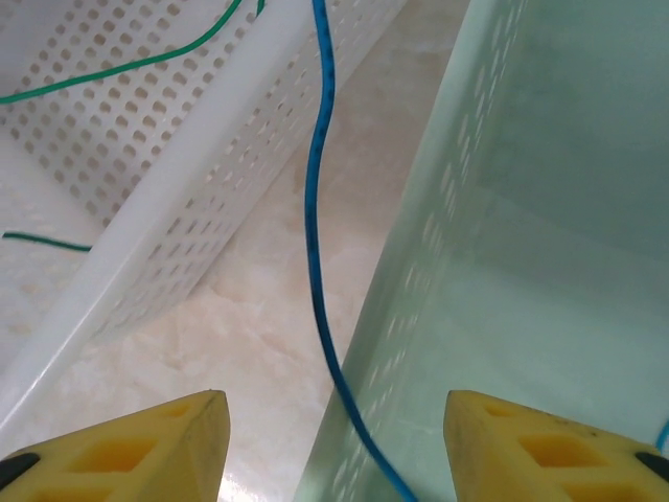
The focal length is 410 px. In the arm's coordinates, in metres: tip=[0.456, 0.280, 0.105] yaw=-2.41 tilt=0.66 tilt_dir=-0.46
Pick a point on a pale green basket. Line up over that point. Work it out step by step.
Pale green basket: at (523, 261)
Where the gripper would land: (343, 405)
Gap right in the picture ≈ 0.055 m
Gap up in the picture ≈ 0.043 m
Picture right, in the arm's axes = (cos(yaw), sin(yaw)) = (cos(-2.41), sin(-2.41)) = (-0.744, -0.668)
Picture up, in the arm's axes = (-sin(yaw), cos(yaw)) = (0.668, -0.744)
Move = gap right × picture right + gap up × picture up = 0.055 × (-0.744, -0.668) + 0.043 × (0.668, -0.744) = (-0.012, -0.069) m
New position = tip + move = (0.456, 0.280) + (-0.012, -0.069) = (0.444, 0.211) m
Distance to move = √((-0.012)² + (-0.069)²) = 0.070 m
Already lined up (within 0.02 m)? 0.070 ≥ 0.02, so no
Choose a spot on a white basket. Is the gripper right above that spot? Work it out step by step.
White basket: at (157, 209)
Where the gripper would land: (343, 405)
Gap right in the picture ≈ -0.036 m
Gap up in the picture ≈ 0.045 m
Picture right, in the arm's axes = (cos(yaw), sin(yaw)) = (cos(-2.41), sin(-2.41)) = (-0.744, -0.668)
Picture up, in the arm's axes = (-sin(yaw), cos(yaw)) = (0.668, -0.744)
Move = gap right × picture right + gap up × picture up = -0.036 × (-0.744, -0.668) + 0.045 × (0.668, -0.744) = (0.057, -0.009) m
New position = tip + move = (0.456, 0.280) + (0.057, -0.009) = (0.513, 0.271) m
Distance to move = √(0.057² + (-0.009)²) = 0.058 m
Lined up (within 0.02 m)? 0.058 ≥ 0.02, so no
